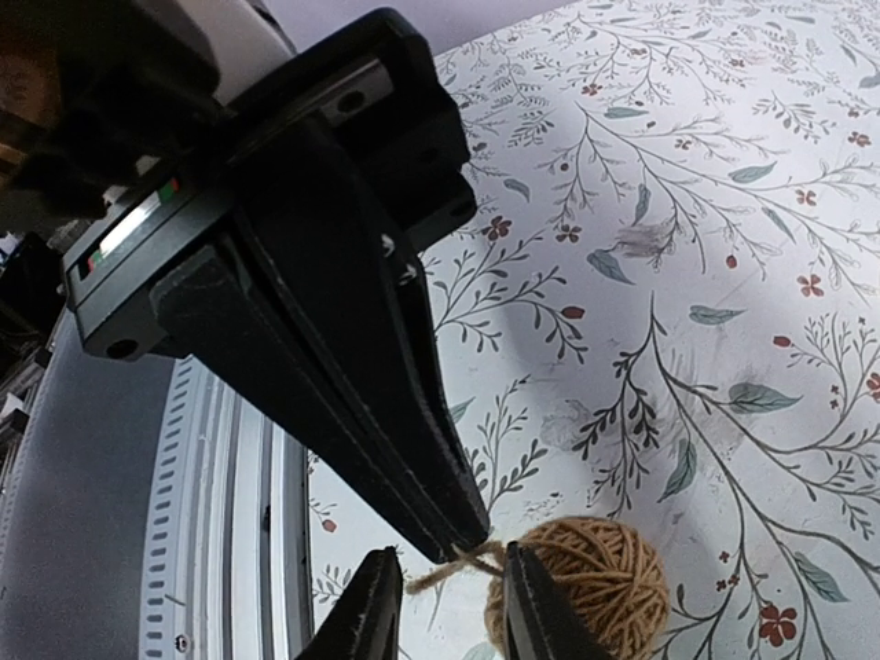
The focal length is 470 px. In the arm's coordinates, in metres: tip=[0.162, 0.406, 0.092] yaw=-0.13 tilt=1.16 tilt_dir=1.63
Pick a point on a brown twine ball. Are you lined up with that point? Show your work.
Brown twine ball: at (602, 564)
Spot straight below the gripper: (448, 567)
Gap right in the picture ≈ 0.030 m
Gap up in the picture ≈ 0.000 m
Picture right, in the arm's axes = (cos(yaw), sin(yaw)) = (cos(-0.13), sin(-0.13)) = (0.992, -0.130)
Picture up, in the arm's axes = (-sin(yaw), cos(yaw)) = (0.130, 0.992)
Move = gap right × picture right + gap up × picture up = 0.030 × (0.992, -0.130) + 0.000 × (0.130, 0.992) = (0.030, -0.004) m
New position = tip + move = (0.162, 0.406) + (0.030, -0.004) = (0.192, 0.402) m
Length of the move = √(0.030² + (-0.004)²) = 0.030 m
Lined up (within 0.02 m)? 0.030 ≥ 0.02, so no
